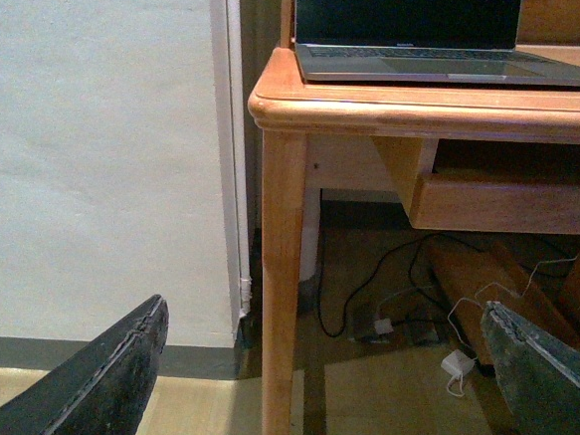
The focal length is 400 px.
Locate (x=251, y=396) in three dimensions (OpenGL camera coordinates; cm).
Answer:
(-8.9, -40.9, -89.2)

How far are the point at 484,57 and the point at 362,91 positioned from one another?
0.26 m

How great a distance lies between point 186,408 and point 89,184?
52.7 cm

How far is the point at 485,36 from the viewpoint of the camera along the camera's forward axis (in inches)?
22.48

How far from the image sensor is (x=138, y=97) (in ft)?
2.04

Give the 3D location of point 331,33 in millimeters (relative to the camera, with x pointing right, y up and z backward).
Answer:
(58, 257, -560)

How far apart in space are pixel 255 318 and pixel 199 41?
680 millimetres

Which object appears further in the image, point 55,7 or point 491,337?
point 55,7

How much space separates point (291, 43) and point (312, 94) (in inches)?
11.08

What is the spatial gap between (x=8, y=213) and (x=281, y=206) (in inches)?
24.53

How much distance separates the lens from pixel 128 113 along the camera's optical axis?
636 millimetres

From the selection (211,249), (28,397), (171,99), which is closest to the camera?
(28,397)

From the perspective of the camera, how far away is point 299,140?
33.1cm

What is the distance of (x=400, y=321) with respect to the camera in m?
1.10

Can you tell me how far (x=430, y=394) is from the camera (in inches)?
35.46

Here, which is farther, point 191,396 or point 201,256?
point 191,396

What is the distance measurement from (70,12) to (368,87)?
0.47 meters

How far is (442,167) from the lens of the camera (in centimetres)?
33.3

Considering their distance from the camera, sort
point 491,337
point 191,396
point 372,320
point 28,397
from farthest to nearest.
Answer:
point 372,320 > point 191,396 > point 491,337 > point 28,397

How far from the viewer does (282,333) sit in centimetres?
44.9

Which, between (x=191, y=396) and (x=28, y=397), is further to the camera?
(x=191, y=396)

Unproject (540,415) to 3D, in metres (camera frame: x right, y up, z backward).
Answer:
(0.052, -0.041, -0.080)

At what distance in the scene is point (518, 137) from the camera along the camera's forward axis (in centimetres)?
32.0
